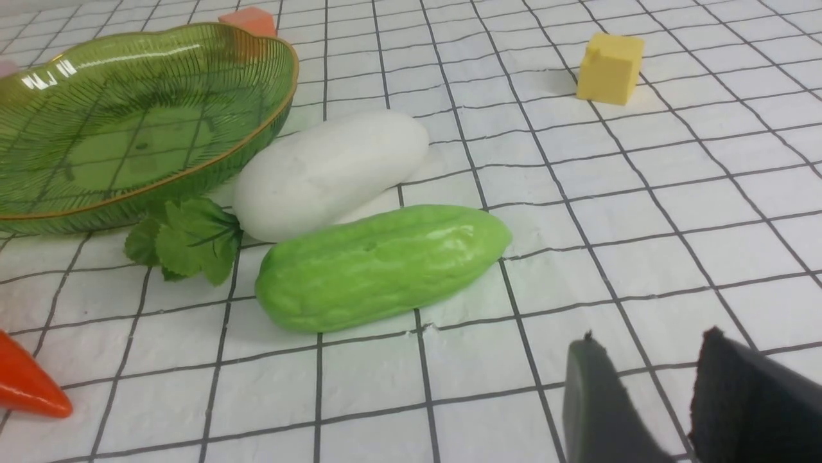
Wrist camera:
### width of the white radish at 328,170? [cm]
5.4 centimetres

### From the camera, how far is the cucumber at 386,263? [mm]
261 millimetres

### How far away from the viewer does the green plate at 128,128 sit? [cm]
44.8 centimetres

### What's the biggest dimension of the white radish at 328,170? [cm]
12.6 centimetres

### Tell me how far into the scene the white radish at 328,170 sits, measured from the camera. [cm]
31.7 centimetres

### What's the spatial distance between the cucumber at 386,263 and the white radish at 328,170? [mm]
82 millimetres

